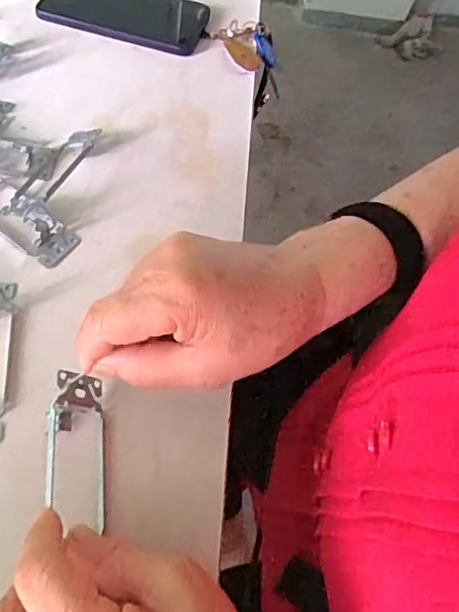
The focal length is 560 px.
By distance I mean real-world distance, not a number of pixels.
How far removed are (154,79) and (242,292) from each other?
0.286 m

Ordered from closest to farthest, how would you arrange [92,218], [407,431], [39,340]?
[407,431], [39,340], [92,218]

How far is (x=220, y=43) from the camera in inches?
20.16

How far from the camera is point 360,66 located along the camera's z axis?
5.186ft

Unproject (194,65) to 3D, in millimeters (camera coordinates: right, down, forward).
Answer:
(-32, -224, 496)

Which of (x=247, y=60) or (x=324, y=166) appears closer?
(x=247, y=60)

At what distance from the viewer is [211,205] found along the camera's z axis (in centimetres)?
43.0

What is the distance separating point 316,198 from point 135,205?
39.43 inches

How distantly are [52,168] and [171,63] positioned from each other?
6.44 inches

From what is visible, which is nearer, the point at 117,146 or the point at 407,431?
the point at 407,431

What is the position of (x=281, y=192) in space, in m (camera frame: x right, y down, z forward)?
(0.125, -0.275, 1.346)

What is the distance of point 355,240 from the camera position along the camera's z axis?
32.7 cm

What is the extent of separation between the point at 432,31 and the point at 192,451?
64.85 inches

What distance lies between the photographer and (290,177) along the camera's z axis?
1.368m

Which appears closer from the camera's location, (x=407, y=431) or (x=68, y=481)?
(x=407, y=431)

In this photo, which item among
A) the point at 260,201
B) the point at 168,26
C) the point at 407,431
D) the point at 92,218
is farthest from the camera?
the point at 260,201

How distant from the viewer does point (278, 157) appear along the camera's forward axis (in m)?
1.369

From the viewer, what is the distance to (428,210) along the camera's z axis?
13.46 inches

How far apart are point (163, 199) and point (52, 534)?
242 mm

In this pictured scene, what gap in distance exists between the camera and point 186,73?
490mm

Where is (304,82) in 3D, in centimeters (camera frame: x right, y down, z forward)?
(21.2, -62.6, 152.2)

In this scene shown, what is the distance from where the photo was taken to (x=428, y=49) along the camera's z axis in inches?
63.16

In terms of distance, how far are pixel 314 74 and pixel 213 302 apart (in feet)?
4.714
